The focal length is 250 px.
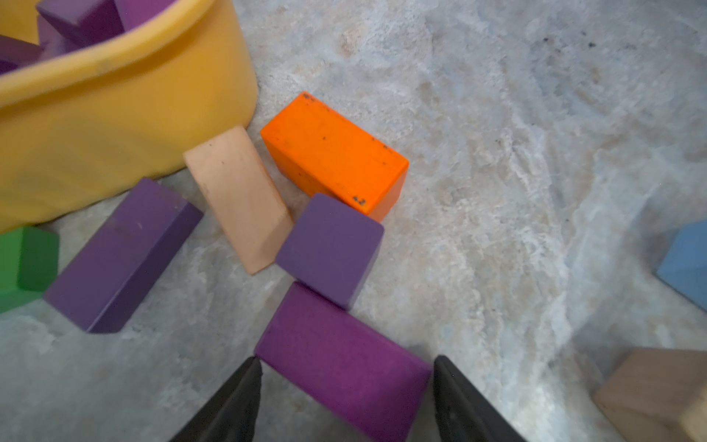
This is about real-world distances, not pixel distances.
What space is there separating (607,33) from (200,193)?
0.260 meters

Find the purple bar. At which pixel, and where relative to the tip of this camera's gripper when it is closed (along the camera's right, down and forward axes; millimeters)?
(341, 378), offset (-3, -1, -11)

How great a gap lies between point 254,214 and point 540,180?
0.460 feet

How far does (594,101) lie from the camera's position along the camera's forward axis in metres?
0.139

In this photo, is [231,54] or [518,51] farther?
[518,51]

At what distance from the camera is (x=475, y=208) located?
4.75 inches

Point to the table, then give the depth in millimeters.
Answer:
(536,153), 129 millimeters

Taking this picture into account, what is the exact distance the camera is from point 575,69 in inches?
5.80

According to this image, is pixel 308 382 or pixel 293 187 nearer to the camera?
pixel 308 382

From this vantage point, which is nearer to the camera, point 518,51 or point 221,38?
point 221,38

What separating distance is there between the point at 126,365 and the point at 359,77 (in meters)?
0.179

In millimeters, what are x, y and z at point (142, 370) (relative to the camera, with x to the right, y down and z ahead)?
(-86, 57, 103)

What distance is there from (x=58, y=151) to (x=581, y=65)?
0.262 meters

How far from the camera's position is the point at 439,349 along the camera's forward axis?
0.331ft

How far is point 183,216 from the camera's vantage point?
114mm

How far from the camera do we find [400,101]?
14.5 centimetres

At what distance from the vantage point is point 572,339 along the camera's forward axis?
0.100m

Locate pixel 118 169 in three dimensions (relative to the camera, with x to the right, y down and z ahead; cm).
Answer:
(-10.4, -2.3, 11.1)

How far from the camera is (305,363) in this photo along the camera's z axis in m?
0.086
